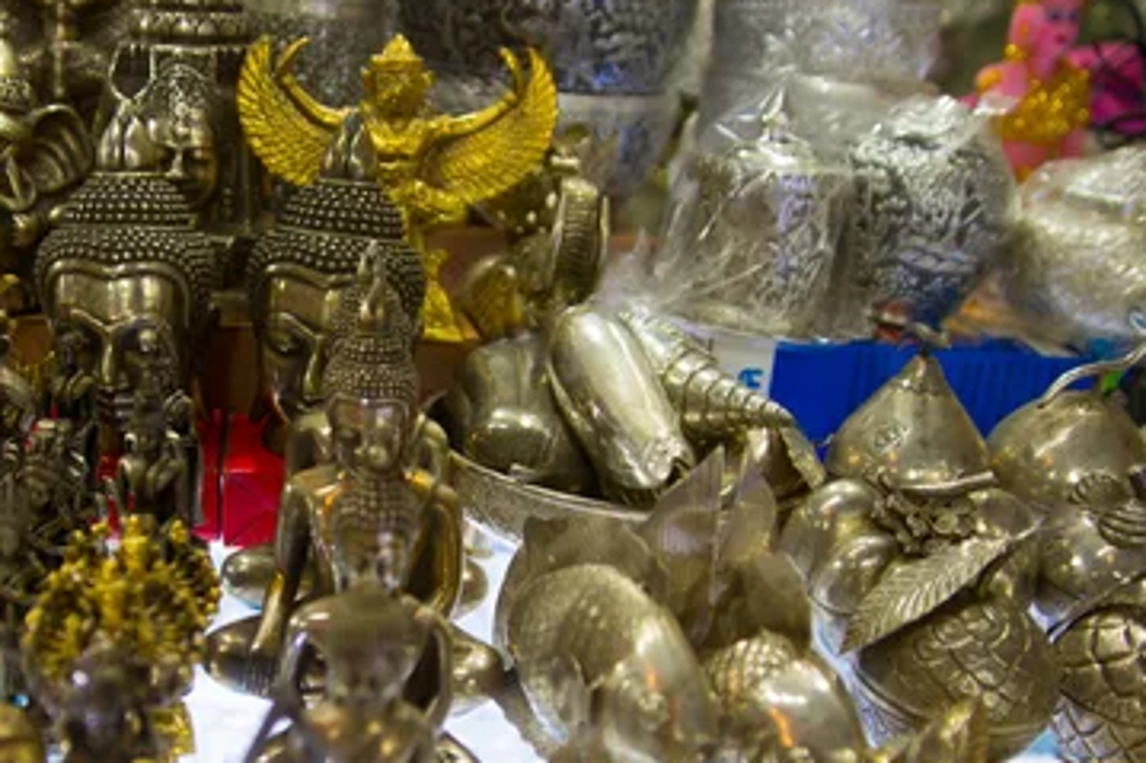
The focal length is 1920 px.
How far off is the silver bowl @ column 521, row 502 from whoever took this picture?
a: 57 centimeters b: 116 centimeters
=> a: 57 centimeters
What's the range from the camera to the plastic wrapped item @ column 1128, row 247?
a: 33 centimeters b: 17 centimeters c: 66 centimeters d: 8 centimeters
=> c: 66 centimeters
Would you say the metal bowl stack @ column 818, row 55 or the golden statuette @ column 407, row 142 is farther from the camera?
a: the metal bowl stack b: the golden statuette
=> a: the metal bowl stack
